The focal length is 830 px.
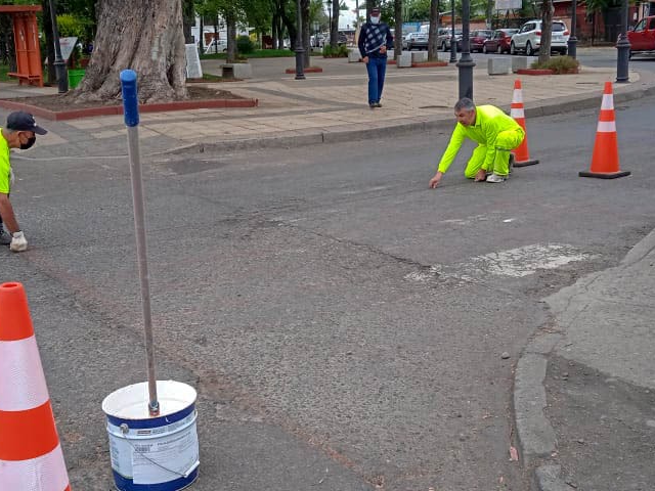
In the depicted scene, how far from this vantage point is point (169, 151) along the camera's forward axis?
10.9 m

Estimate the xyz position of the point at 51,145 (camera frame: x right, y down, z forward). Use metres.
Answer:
(-3.88, -1.40, 11.59)

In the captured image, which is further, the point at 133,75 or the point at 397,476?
the point at 397,476

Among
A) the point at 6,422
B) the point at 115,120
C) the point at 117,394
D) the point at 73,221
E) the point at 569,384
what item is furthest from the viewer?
the point at 115,120

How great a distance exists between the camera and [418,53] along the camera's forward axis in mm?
31295

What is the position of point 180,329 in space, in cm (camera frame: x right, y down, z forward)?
(-79, 45, 445)

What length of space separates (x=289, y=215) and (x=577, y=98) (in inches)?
422

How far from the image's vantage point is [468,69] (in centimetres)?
1413

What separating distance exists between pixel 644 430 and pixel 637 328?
1.15 meters

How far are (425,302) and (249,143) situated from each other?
22.9 feet

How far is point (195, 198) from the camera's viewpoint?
8.00 metres

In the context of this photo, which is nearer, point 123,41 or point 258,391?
point 258,391

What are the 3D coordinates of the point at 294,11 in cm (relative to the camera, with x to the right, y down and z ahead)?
(-228, -1598, 5699)

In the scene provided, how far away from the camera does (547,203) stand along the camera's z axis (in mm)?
7376

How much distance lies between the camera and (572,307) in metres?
4.68

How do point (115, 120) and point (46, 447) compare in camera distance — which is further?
point (115, 120)

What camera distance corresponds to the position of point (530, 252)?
5.84 metres

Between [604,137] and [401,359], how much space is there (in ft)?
17.0

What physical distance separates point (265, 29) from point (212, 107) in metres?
38.7

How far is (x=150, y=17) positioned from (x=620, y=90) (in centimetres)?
965

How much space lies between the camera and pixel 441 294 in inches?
197

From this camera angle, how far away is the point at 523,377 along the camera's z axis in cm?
369

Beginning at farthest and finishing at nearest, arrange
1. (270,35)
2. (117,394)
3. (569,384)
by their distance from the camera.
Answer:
(270,35) > (569,384) > (117,394)
